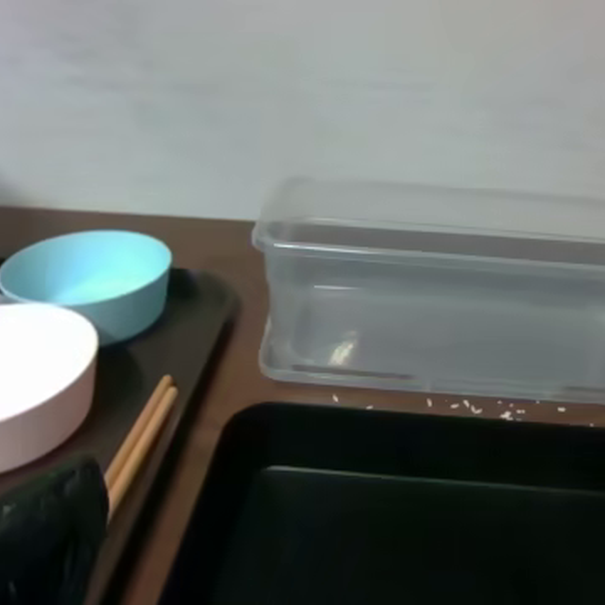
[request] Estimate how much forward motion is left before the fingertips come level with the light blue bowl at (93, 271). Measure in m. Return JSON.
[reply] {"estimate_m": 0.346}
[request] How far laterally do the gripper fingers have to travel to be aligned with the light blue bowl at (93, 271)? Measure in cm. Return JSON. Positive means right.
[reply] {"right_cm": -22.6}
